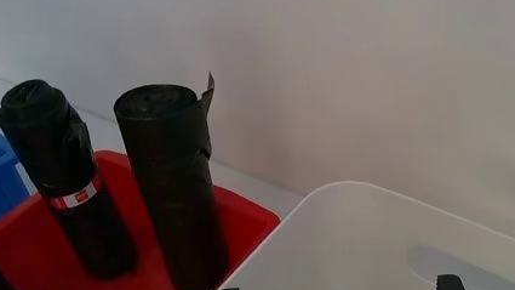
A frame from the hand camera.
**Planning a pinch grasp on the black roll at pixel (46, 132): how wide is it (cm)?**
4

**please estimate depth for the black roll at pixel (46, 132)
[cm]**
28

